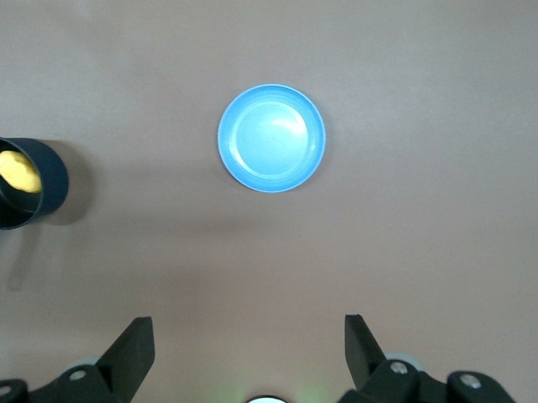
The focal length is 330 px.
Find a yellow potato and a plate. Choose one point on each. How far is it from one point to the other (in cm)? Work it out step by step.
Yellow potato: at (18, 170), depth: about 60.6 cm
Plate: at (271, 128), depth: about 61.1 cm
Difference in the image plane: about 48.4 cm
Depth difference = 61.1 - 60.6 = 0.5 cm
Total distance = sqrt(difference in the image plane^2 + depth difference^2) = sqrt(48.4^2 + 0.5^2) = 48.4 cm
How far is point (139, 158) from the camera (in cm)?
64.0
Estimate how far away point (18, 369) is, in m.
0.756
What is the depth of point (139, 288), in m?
0.699
